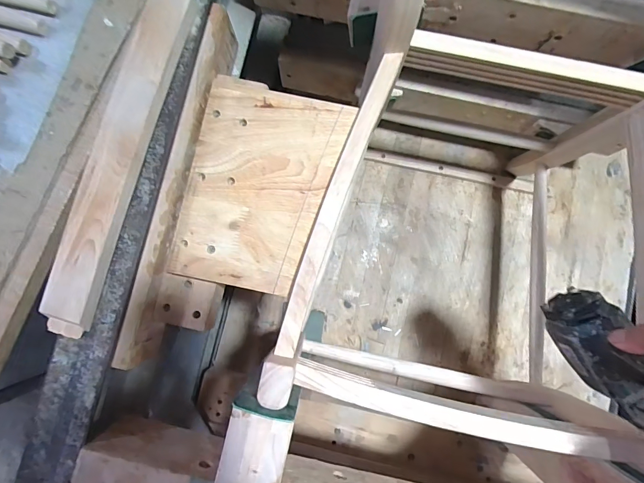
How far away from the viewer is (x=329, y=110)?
444 millimetres

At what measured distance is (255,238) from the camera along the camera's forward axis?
0.432 metres

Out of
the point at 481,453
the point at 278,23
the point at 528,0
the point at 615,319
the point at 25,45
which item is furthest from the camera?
the point at 278,23

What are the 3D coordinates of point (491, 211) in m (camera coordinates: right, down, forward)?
(0.379, -0.067, 0.829)

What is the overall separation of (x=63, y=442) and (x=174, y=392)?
0.384m

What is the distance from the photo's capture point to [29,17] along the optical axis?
467 millimetres

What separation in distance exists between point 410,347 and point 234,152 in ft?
1.907

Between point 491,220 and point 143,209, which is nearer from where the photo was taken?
point 143,209

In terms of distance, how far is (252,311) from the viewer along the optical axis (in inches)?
32.31

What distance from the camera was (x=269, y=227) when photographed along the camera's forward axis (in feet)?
1.413

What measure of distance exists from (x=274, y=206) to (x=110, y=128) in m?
0.185

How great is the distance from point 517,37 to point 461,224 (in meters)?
0.420

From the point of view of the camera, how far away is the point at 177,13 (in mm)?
402

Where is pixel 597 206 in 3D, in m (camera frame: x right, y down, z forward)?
(0.614, -0.078, 0.825)

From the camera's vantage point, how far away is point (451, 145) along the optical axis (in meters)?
0.841

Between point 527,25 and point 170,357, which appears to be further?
point 170,357

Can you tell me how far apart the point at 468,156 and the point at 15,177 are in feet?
2.667

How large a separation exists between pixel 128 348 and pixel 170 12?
1.214ft

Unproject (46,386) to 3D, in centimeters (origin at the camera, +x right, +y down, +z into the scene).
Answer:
(-28.3, 14.9, 38.1)

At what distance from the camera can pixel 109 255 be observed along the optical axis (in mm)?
383

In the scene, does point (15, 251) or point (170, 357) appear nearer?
point (15, 251)

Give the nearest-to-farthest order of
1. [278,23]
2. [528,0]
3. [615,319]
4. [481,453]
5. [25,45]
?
[615,319]
[528,0]
[25,45]
[481,453]
[278,23]

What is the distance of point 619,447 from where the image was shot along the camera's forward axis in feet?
1.361
